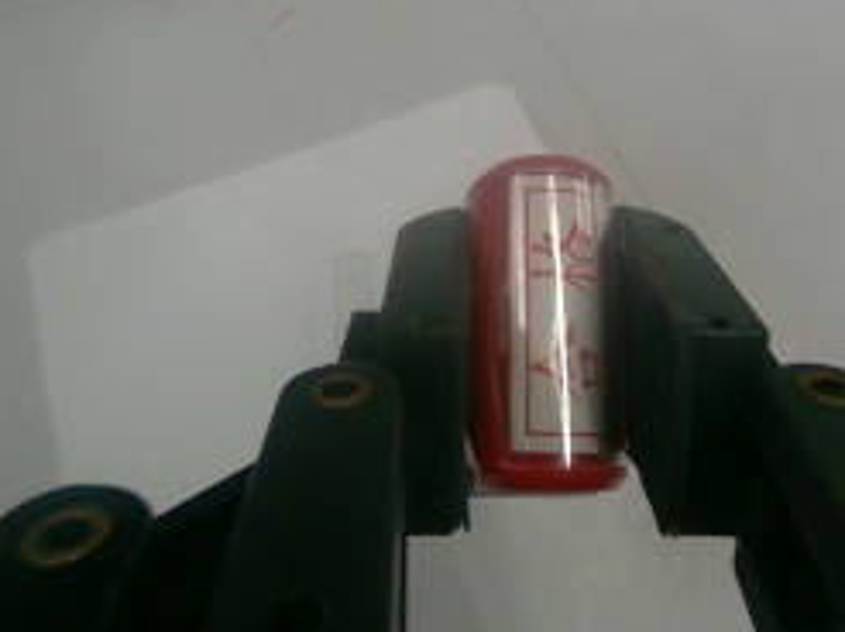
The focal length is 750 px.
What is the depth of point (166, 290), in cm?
20.8
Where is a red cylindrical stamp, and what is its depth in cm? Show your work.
Pixel: (537, 204)
Endpoints: (533, 160), (549, 489)
Apparent size = √((549 − 533)² + (489 − 160)²) = 329 px
True size ≈ 4.4 cm
Depth = focal length × true size ÷ apparent size = 750 × 4.4 ÷ 329 = 10.0 cm
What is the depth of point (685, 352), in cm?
7.5
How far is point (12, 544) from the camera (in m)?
0.056
